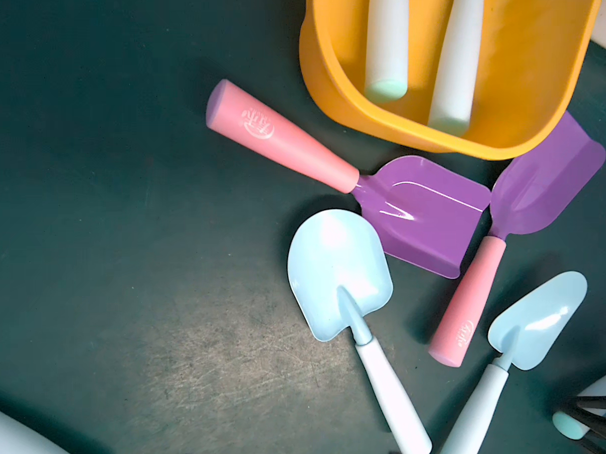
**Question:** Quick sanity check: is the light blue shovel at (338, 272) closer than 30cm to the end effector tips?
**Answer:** Yes

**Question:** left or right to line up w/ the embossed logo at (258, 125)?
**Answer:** Left

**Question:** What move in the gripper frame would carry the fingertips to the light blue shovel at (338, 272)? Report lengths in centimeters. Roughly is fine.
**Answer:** 3cm to the right, then 3cm down, then 15cm forward

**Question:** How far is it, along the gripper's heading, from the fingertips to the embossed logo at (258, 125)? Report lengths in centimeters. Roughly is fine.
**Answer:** Approx. 14cm

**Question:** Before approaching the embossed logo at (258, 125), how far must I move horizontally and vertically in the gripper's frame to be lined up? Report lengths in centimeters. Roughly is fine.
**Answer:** 2cm to the left, then 7cm up

